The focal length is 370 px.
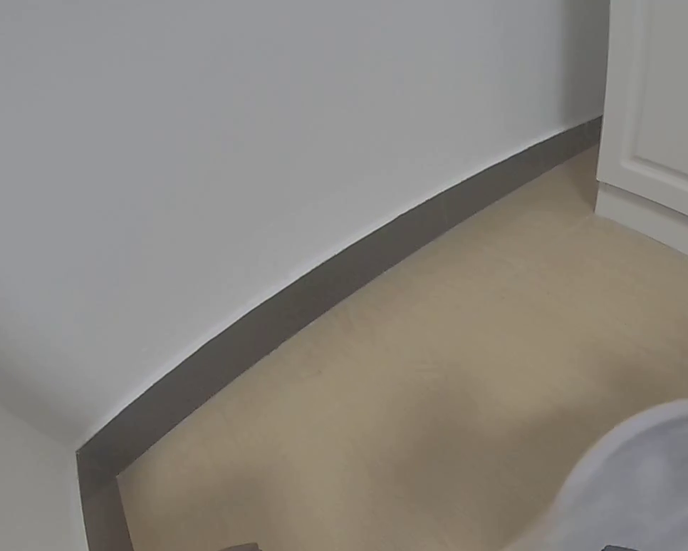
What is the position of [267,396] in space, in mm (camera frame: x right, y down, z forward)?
(-129, 190, 579)

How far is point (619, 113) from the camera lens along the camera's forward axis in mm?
539

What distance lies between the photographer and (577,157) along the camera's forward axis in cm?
91.8

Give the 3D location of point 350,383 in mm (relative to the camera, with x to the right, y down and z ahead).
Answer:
(8, 161, 545)

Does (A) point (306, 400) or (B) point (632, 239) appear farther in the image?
(B) point (632, 239)

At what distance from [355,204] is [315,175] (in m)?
0.092

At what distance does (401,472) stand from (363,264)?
39.1cm

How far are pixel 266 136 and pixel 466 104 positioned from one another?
38.9 centimetres

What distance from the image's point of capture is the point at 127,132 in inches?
16.83

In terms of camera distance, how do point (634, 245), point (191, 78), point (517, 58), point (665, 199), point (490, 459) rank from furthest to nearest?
point (517, 58) → point (634, 245) → point (665, 199) → point (191, 78) → point (490, 459)

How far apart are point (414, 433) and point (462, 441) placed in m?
0.066

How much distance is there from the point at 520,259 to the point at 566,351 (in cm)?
23.4

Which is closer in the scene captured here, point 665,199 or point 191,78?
point 191,78

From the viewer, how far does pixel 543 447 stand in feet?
1.211

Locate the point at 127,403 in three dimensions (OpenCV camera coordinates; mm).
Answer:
(-354, 182, 538)

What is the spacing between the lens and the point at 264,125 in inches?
20.33

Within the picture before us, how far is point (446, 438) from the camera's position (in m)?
0.423

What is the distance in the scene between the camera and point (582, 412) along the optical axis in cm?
38.5

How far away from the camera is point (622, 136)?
554mm

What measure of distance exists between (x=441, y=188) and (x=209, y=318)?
1.615ft

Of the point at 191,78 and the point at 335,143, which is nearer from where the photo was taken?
the point at 191,78

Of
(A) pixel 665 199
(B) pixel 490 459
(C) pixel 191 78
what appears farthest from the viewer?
(A) pixel 665 199

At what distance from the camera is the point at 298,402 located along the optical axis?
0.549m
